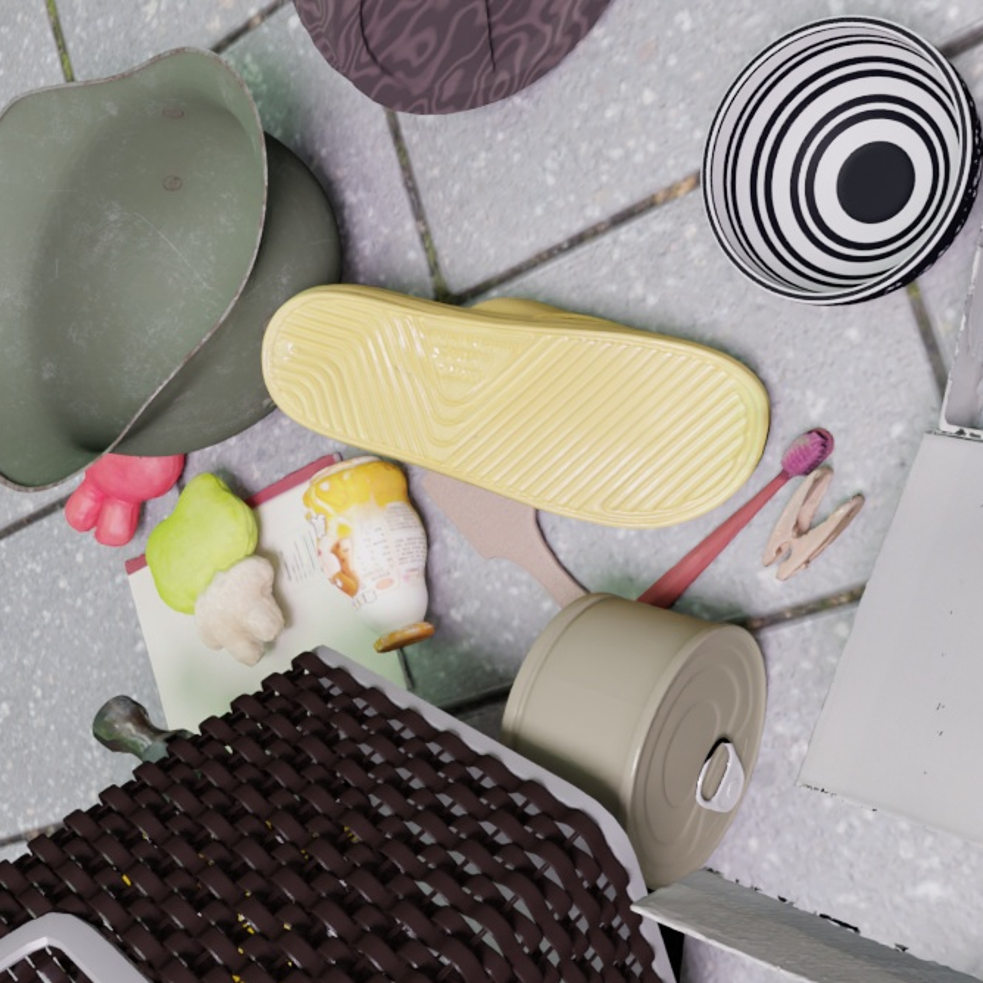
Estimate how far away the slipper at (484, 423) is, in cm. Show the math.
Edges: (263, 334), (762, 458)
True size parallel to the image plane ≈ 26.7 cm
Size in pixels = √((762 − 263)² + (458 − 334)²) = 514 px
Focal length ≈ 1350 px
Depth = focal length × true size / size in pixels = 1350 × 26.7 / 514 = 70.1 cm
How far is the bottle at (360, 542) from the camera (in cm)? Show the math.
Edges: (348, 460), (401, 649)
True size parallel to the image plane ≈ 11.2 cm
Size in pixels = √((401 − 348)² + (649 − 460)²) = 196 px
Depth = focal length × true size / size in pixels = 1350 × 11.2 / 196 = 77.1 cm
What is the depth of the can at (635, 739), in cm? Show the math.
Edges: (554, 615), (740, 801)
True size parallel to the image plane ≈ 12.6 cm
Size in pixels = √((740 − 554)² + (801 − 615)²) = 263 px
Depth = focal length × true size / size in pixels = 1350 × 12.6 / 263 = 64.7 cm
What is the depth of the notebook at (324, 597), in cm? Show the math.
Edges: (136, 616), (426, 561)
True size parallel to the image plane ≈ 18.9 cm
Size in pixels = √((426 − 136)² + (616 − 561)²) = 295 px
Depth = focal length × true size / size in pixels = 1350 × 18.9 / 295 = 86.5 cm
